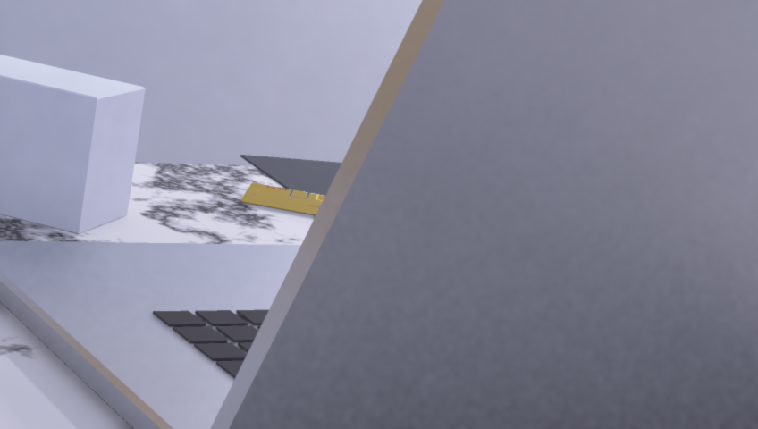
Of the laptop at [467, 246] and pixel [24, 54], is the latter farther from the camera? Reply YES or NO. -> YES
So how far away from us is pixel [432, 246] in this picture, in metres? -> 0.470 meters
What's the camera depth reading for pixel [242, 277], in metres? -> 0.715 meters
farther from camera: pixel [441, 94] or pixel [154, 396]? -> pixel [154, 396]
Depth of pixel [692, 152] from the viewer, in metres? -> 0.490 meters
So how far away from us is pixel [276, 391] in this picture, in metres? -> 0.488 meters
